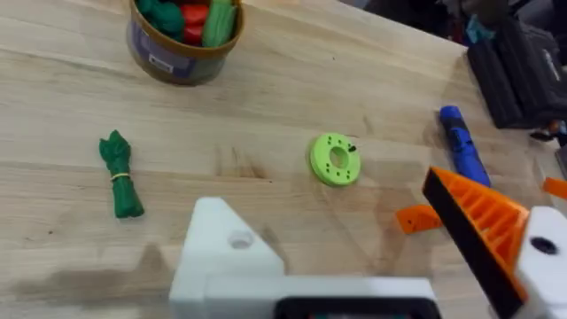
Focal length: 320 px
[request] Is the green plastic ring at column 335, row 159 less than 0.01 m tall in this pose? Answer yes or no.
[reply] no
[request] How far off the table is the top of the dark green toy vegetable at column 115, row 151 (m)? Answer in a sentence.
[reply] It reaches 0.029 m.
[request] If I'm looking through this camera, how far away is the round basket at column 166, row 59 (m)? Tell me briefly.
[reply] About 0.402 m.
